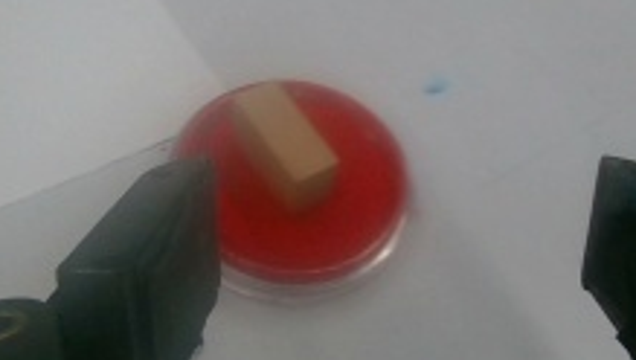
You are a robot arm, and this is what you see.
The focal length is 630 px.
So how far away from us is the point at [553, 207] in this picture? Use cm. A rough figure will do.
roughly 23 cm
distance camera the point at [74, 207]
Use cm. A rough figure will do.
roughly 20 cm
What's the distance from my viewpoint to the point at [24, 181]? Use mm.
roughly 205 mm
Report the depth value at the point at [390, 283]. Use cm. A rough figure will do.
roughly 21 cm
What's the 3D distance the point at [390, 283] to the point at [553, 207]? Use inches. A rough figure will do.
roughly 3 in
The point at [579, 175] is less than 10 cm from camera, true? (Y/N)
N
